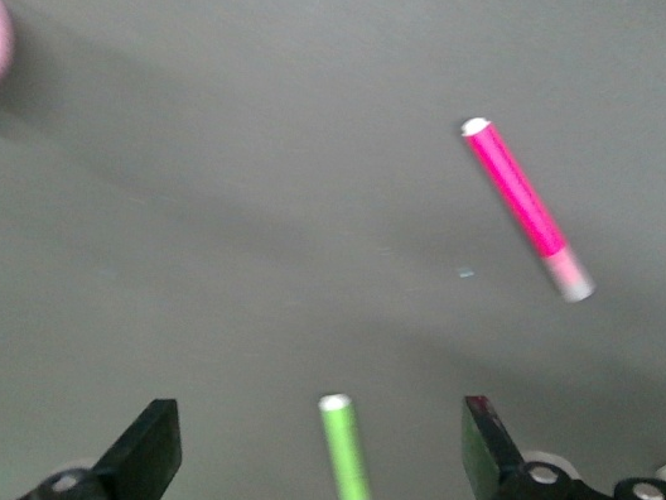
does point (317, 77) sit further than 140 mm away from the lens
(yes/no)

yes

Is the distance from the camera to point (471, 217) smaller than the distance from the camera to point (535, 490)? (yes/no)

no

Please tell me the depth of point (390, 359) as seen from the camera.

~363 mm

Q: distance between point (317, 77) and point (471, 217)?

~135 mm

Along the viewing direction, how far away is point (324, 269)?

~354 mm

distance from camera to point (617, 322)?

~315 mm

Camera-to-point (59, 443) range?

~477 mm

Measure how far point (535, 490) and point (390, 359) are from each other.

~267 mm

